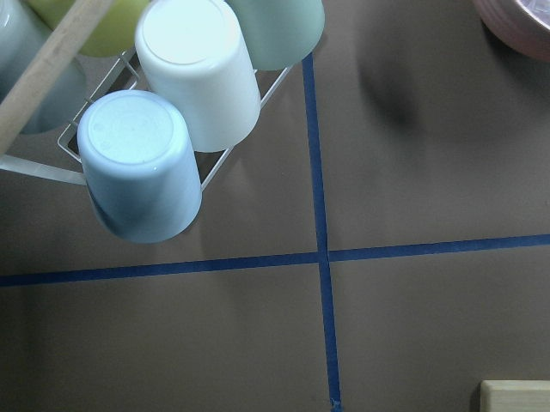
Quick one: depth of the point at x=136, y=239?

26.4 cm

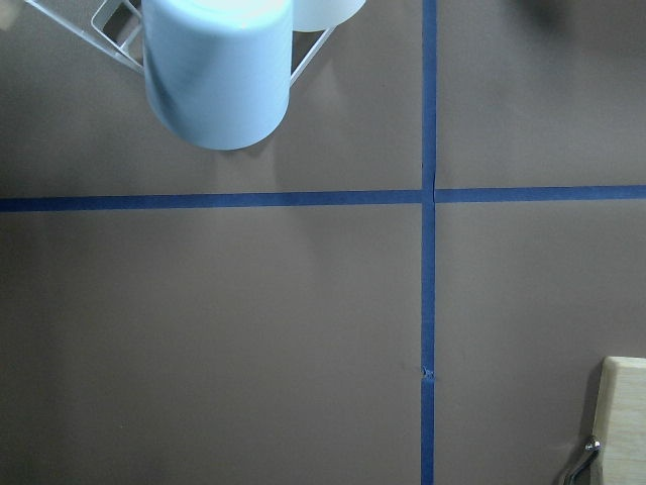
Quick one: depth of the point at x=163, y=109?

22.7 cm

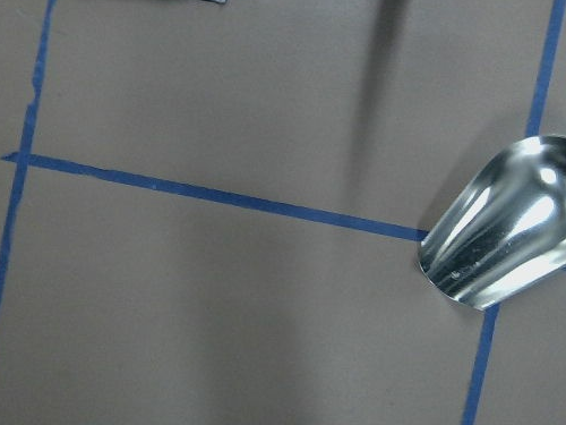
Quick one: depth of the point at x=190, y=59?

42.6 cm

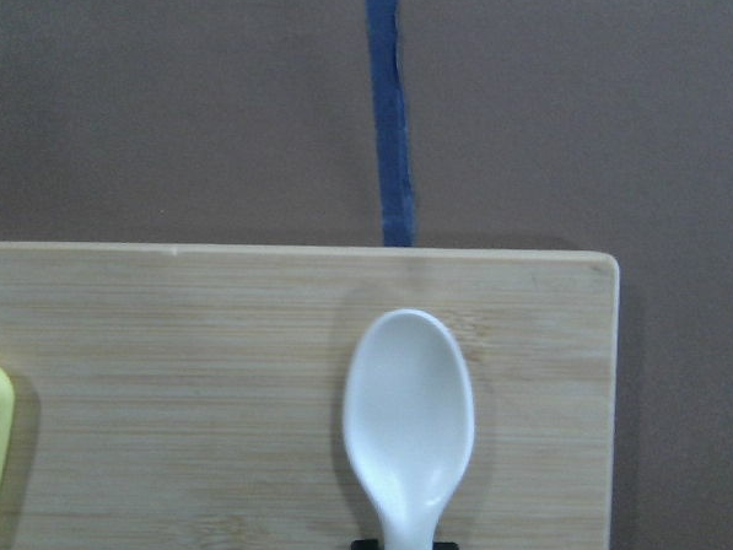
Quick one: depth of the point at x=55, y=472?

15.3 cm

